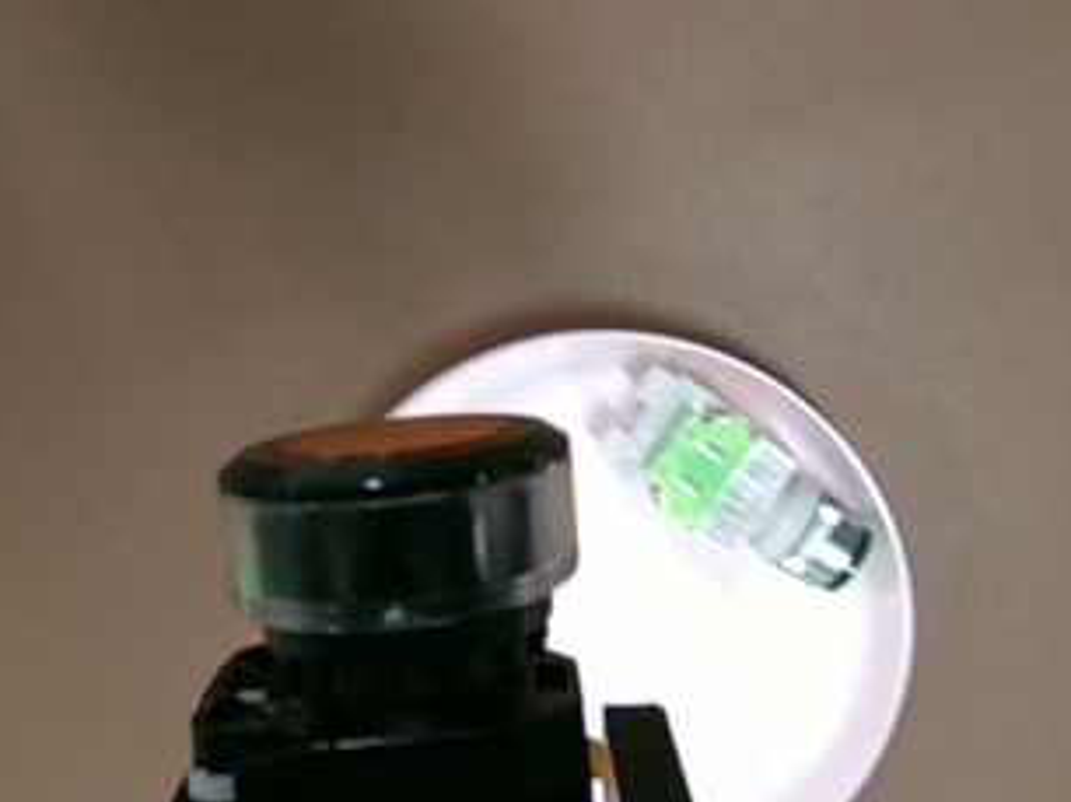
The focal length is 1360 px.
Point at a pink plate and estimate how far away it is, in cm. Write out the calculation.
Location: (789, 677)
Opposite edges: (563, 332), (857, 793)
Span in pixels = sqrt((857 - 563)^2 + (793 - 332)^2) = 547 px
True span: about 17.1 cm
Depth = focal length * true span / span in pixels = 1360 * 17.1 / 547 = 42.5 cm
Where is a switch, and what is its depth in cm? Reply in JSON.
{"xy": [393, 621], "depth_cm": 12.8}
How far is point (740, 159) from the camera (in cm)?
41.4
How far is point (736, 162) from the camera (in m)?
0.41
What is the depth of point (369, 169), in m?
0.42
